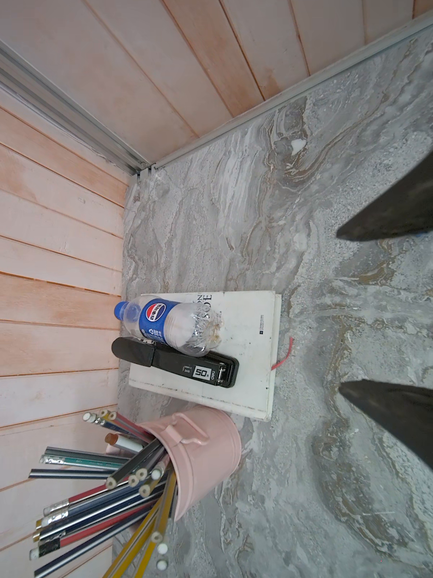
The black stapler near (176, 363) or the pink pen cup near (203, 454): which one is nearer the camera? The pink pen cup.
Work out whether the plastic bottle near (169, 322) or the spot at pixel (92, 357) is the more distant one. The spot at pixel (92, 357).
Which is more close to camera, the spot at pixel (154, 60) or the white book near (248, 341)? The white book near (248, 341).
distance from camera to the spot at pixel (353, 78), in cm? 31.9 cm.
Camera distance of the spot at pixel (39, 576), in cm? 16.5 cm.
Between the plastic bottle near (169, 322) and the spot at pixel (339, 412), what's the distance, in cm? 19.9 cm.
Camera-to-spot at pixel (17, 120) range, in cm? 39.1 cm.
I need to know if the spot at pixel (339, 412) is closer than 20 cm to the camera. Nope.
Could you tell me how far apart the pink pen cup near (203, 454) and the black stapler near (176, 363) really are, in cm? 9.9 cm.
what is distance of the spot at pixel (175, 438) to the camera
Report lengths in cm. 22.0 cm.
